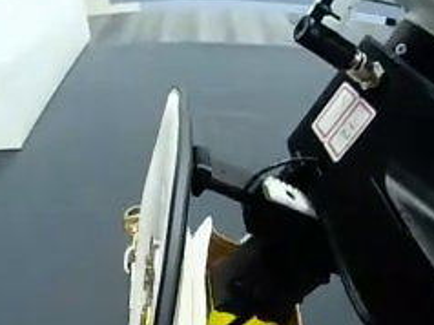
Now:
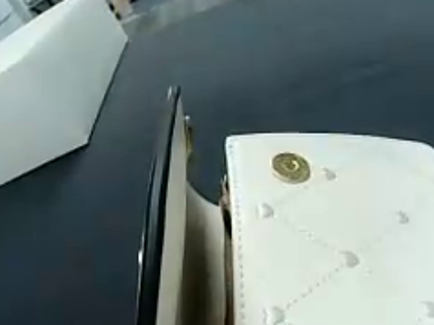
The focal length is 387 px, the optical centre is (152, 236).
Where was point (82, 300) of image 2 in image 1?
out of view
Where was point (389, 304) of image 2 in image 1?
out of view
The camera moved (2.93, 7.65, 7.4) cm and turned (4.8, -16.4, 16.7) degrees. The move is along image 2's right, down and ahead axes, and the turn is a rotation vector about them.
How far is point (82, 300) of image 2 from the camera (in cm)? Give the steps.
In image 1: out of view, so can't triangulate
Depth ≈ 32.5 cm
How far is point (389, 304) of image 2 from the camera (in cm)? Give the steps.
In image 1: out of view, so can't triangulate
Depth ≈ 11.8 cm
